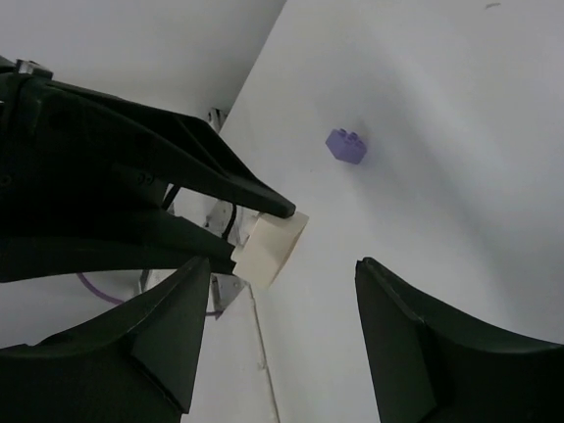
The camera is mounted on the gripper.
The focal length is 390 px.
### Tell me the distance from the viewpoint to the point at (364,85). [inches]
17

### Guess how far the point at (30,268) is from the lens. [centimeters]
16

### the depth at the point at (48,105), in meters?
0.14

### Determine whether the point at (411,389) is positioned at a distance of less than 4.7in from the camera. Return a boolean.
True

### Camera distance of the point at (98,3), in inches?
25

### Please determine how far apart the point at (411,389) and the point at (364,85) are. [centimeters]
40

